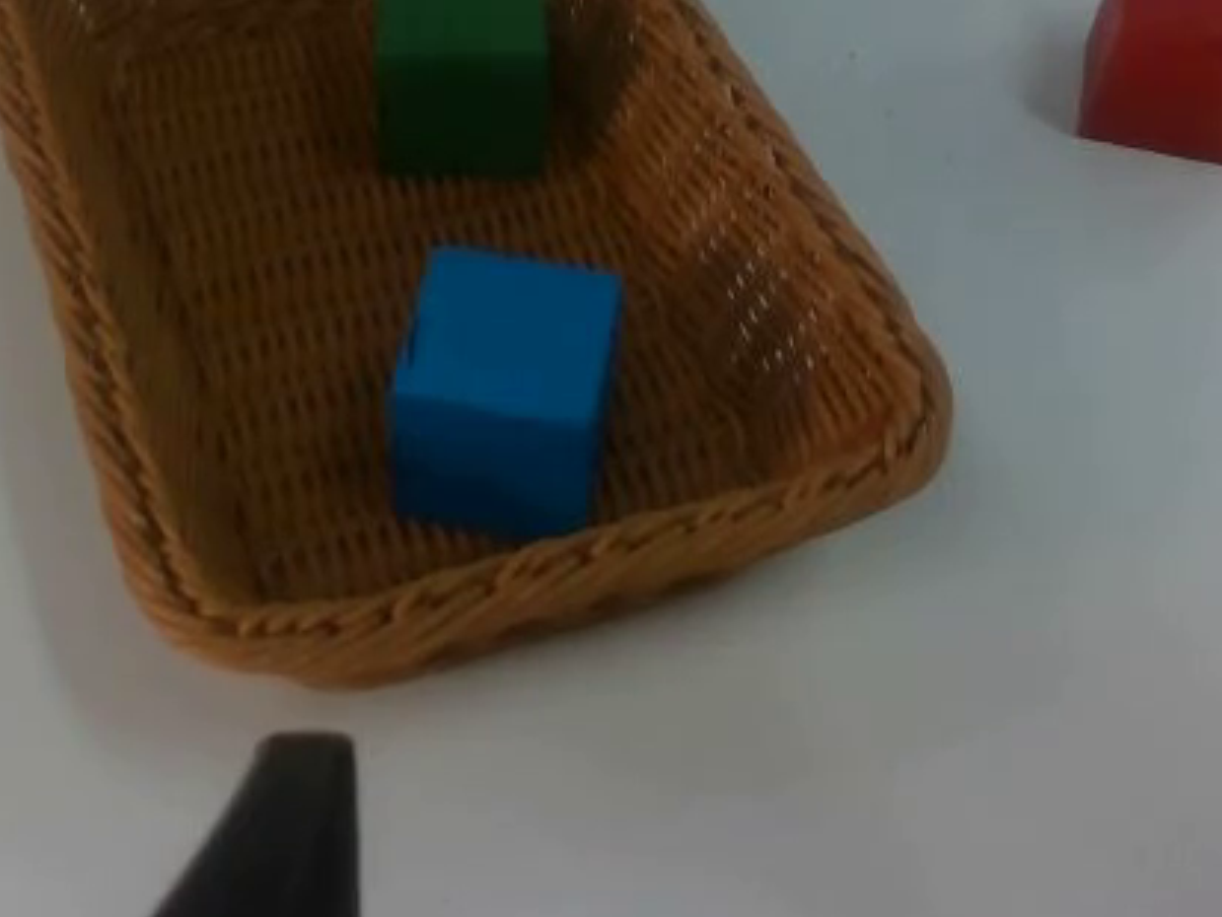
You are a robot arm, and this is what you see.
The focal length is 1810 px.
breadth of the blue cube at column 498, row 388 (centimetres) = 4.9
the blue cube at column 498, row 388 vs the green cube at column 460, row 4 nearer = blue cube
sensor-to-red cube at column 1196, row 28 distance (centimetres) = 52.6
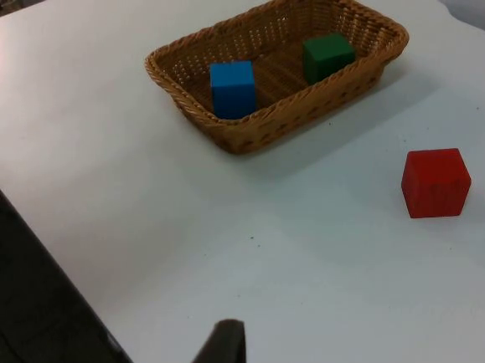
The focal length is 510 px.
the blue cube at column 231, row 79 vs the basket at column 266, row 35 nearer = blue cube
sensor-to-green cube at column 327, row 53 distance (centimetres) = 61.5
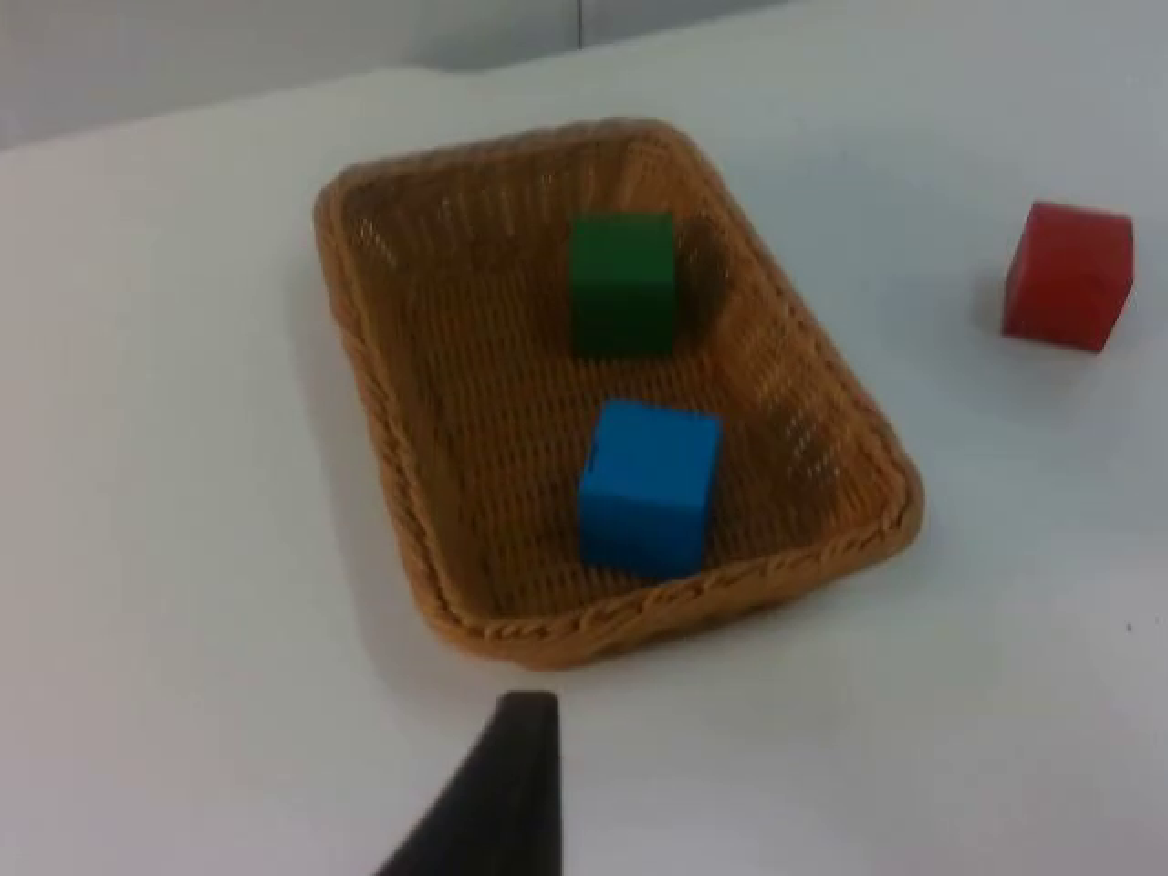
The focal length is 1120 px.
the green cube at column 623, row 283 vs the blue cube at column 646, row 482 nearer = blue cube
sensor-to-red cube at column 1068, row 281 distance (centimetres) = 53.3
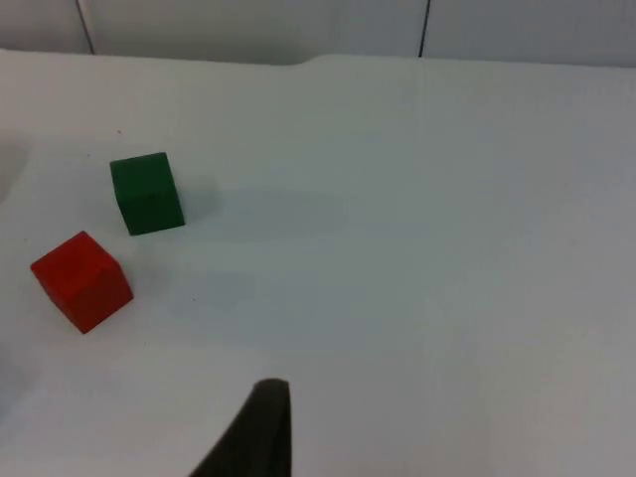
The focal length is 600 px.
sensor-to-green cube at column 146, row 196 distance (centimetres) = 51.2
